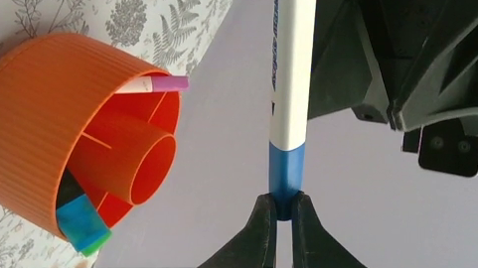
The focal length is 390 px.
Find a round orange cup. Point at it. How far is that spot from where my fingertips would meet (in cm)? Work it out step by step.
Where the fingertips would meet: pixel (285, 202), depth ≈ 14.9 cm
Round orange cup: pixel (36, 103), depth ≈ 24.4 cm
Forward = object depth − fingertip depth = 24.4 − 14.9 = 9.5 cm
Right of the fingertips ≈ -15.9 cm
Down from the fingertips ≈ -5.0 cm
Total distance = √(forward² + right² + down²) = √(9.5² + (-15.9)² + (-5.0)²) = 19.2 cm
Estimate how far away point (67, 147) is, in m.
0.234
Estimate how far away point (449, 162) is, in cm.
26.5
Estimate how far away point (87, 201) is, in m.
0.271
